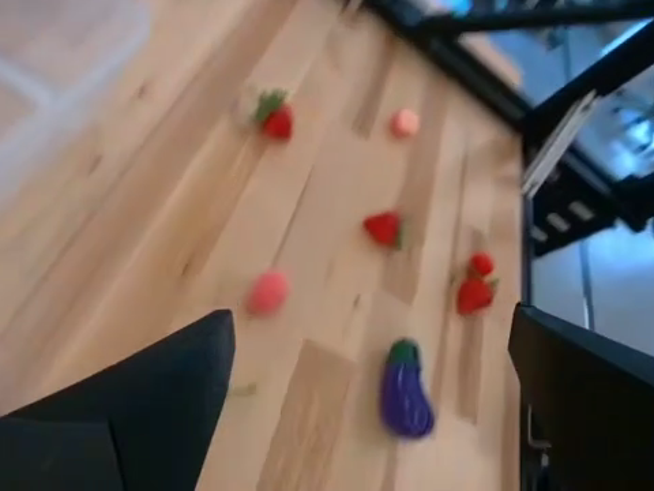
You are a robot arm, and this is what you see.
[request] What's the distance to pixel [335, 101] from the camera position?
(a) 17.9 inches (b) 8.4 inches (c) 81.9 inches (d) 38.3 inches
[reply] (a) 17.9 inches
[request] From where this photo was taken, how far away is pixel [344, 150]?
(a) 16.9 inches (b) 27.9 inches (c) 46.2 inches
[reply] (a) 16.9 inches
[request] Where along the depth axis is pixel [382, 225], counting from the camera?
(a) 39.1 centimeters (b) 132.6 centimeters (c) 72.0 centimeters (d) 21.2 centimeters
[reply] (a) 39.1 centimeters
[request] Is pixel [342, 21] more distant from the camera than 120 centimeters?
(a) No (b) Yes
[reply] (a) No
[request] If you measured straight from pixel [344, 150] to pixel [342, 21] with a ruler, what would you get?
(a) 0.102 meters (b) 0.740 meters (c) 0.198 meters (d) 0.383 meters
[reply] (c) 0.198 meters
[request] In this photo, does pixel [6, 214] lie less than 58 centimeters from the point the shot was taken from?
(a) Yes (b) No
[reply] (a) Yes
